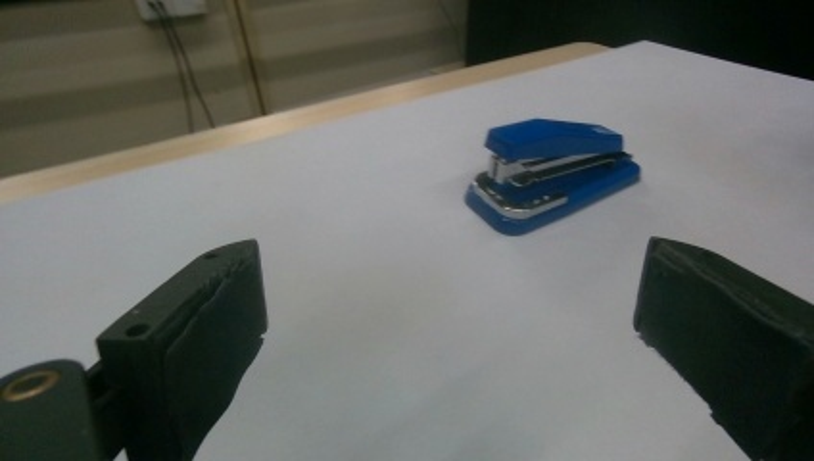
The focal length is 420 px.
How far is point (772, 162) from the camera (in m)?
0.334
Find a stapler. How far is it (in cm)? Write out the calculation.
Pixel: (561, 166)
Endpoints: (467, 201), (613, 131)
Apparent size = √((613 - 467)² + (201 - 131)²) = 162 px
Real size ≈ 11.5 cm
Depth = focal length × real size / apparent size = 420 × 11.5 / 162 = 29.8 cm
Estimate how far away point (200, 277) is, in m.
0.074
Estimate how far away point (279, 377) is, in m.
0.196
